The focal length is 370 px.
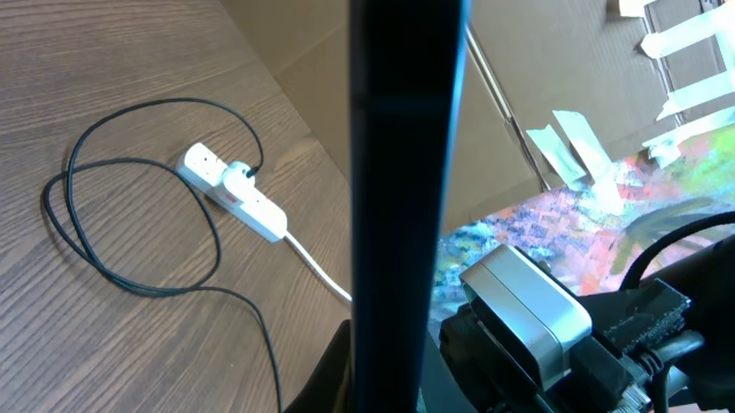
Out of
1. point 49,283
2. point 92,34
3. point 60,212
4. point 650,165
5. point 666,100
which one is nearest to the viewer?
point 49,283

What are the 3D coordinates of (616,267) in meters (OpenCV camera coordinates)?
(0.686, 0.168, 1.025)

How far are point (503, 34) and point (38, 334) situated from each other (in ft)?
2.949

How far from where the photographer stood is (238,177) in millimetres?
567

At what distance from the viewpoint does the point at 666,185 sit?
0.892 metres

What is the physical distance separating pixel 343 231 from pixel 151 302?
0.500 meters

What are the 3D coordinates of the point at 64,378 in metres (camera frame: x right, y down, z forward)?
(-0.277, 0.156, 0.338)

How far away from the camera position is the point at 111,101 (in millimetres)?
502

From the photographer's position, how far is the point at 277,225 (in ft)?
2.115

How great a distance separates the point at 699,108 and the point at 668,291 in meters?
0.922

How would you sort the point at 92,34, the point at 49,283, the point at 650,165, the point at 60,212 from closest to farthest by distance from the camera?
the point at 49,283, the point at 60,212, the point at 92,34, the point at 650,165

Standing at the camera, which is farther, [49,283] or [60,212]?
[60,212]

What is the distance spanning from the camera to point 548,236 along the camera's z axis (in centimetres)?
101.7

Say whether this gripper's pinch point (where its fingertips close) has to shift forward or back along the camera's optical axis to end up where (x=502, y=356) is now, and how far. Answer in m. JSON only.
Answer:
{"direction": "forward", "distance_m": 0.081}

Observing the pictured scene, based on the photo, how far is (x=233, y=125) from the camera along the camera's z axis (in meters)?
0.703

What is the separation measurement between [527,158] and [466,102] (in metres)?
0.209

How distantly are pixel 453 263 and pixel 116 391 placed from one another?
90.2 cm

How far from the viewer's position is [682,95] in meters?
0.800

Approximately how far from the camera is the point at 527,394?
0.536 ft

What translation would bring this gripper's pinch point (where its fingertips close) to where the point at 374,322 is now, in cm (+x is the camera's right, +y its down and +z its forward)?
(0.2, -1.8, -4.4)

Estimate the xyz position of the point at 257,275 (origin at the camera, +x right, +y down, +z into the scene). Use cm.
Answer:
(-17.6, 10.9, 59.3)

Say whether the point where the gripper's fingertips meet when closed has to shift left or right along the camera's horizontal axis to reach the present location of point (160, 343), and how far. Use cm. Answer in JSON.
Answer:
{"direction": "left", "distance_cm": 23.6}

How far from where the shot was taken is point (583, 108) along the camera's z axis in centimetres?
84.3

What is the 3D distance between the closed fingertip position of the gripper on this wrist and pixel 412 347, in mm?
44

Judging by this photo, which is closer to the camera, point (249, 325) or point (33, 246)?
point (33, 246)

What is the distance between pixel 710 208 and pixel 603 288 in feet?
1.066

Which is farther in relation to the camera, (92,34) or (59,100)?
(92,34)
